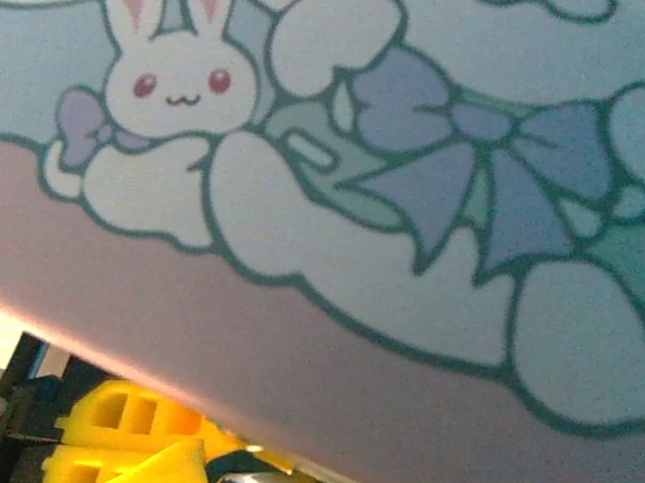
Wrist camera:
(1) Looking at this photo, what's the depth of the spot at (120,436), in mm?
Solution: 130 millimetres
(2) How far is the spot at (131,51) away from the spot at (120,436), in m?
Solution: 0.105 metres
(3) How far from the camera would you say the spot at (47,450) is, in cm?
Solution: 13.3 centimetres
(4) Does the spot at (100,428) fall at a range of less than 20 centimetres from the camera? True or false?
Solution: true
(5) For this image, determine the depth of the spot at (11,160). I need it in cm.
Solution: 5.9 centimetres
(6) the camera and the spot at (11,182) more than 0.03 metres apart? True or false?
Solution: true
